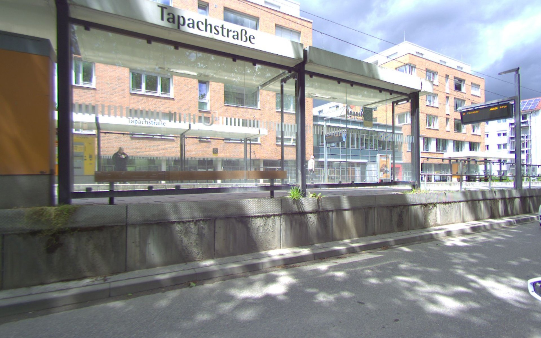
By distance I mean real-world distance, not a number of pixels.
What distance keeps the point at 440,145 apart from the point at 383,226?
121 feet

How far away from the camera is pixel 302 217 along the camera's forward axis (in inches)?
201

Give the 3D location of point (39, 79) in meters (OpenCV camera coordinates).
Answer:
(-2.71, -1.03, 3.23)

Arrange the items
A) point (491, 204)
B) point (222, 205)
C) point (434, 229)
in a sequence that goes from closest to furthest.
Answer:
1. point (222, 205)
2. point (434, 229)
3. point (491, 204)

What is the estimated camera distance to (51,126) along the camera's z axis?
3.27 m

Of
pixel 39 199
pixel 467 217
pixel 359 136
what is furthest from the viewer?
pixel 467 217

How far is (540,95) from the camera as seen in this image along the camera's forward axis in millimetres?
57715

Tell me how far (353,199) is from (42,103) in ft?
17.2

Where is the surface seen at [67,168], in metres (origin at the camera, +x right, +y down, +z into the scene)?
(-2.52, -0.03, 3.42)

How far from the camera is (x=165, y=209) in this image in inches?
152

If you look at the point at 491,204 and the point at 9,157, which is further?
the point at 491,204

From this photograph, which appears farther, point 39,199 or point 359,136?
point 359,136

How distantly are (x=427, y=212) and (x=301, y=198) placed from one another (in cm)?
403

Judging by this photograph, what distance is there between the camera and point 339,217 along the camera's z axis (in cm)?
560

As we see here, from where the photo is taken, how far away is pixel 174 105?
19524 mm

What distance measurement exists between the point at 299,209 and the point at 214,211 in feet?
5.18

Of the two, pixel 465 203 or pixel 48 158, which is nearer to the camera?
pixel 48 158

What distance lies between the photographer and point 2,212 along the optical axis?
3.01 m

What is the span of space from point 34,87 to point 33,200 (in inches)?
50.1

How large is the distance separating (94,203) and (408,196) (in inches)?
250

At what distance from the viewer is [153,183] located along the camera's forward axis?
3948 millimetres

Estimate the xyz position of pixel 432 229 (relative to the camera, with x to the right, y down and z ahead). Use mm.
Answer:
(3807, 1333, 6625)

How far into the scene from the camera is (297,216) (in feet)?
16.5
